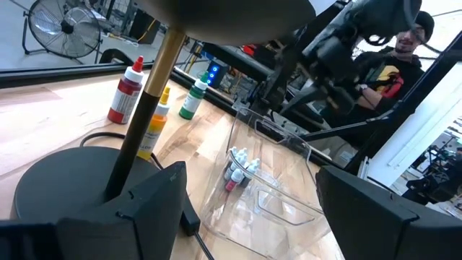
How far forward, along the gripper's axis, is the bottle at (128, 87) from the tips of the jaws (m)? 0.297 metres
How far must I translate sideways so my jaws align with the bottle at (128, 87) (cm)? 18.7 centimetres to the left
